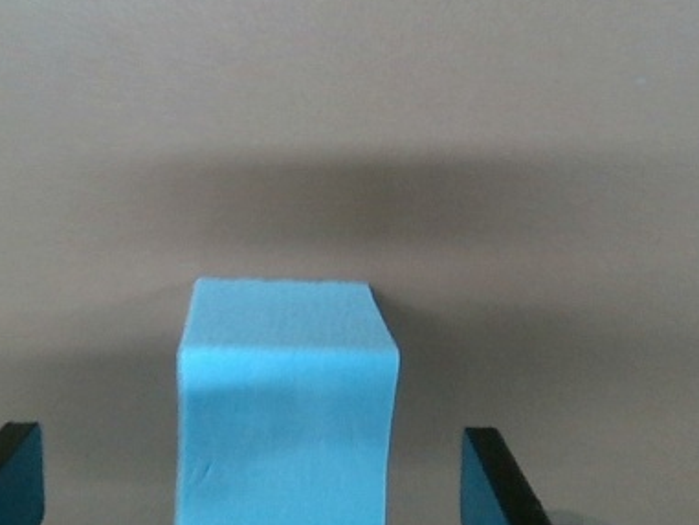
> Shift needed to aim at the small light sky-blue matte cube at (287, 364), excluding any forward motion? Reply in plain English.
Aligning the claw with the small light sky-blue matte cube at (287, 364) in the tool frame takes 0.7 cm to the right and 1.0 cm up.
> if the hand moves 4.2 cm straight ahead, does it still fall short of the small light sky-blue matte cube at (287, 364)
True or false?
False.
